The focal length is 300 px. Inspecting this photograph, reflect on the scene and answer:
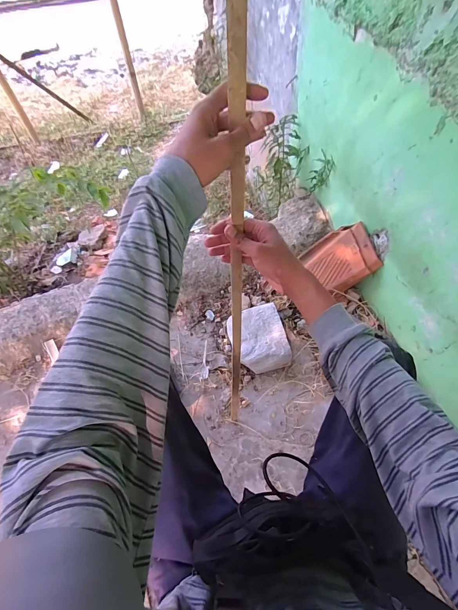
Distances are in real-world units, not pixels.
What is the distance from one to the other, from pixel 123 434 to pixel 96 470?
5.2cm

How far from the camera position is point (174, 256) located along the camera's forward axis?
1.137ft

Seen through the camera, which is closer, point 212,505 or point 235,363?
point 212,505

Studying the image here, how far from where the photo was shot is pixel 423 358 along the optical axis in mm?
948

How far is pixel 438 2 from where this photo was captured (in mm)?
753

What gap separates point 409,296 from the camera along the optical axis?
97.7cm

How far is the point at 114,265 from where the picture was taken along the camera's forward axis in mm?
309

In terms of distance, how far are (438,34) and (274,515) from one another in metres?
1.03

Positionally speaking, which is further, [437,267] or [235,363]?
[437,267]

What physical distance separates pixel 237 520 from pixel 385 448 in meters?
0.21

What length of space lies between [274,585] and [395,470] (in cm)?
22.6

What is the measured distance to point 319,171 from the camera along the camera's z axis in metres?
1.34

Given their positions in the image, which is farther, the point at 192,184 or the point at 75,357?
the point at 192,184

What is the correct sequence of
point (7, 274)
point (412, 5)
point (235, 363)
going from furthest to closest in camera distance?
1. point (7, 274)
2. point (412, 5)
3. point (235, 363)

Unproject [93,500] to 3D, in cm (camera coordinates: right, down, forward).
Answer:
(-10.2, 14.9, 21.2)

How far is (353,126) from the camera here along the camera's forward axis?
1.10 m

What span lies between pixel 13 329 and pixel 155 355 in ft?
3.80

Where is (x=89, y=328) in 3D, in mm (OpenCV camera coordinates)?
(-125, 24, 277)

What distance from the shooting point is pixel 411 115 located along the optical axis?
2.814 feet

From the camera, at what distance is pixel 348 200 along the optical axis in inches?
47.31

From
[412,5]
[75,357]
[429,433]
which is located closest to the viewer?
[75,357]

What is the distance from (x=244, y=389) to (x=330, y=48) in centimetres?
119.7

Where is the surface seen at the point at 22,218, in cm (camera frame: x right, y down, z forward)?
(-93.0, -37.4, 146.8)
